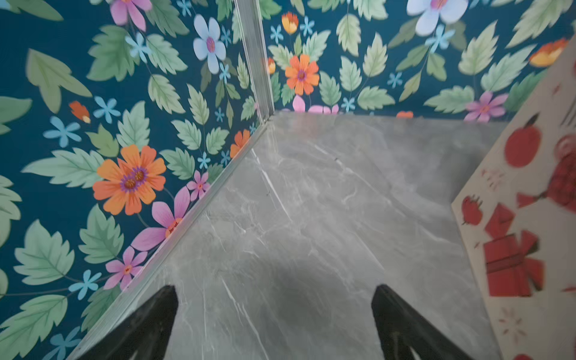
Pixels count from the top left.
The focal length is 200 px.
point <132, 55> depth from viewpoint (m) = 0.273
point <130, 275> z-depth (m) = 0.318
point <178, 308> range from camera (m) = 0.231
